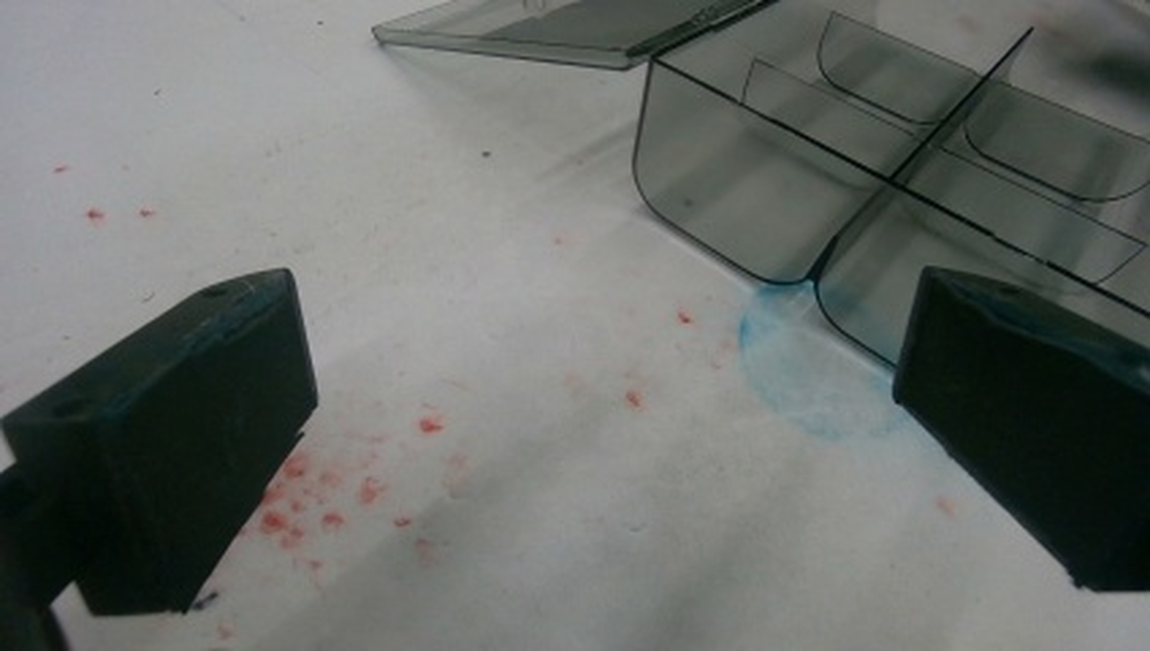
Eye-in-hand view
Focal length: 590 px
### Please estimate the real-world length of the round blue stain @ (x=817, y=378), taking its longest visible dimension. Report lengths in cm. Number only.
4.5

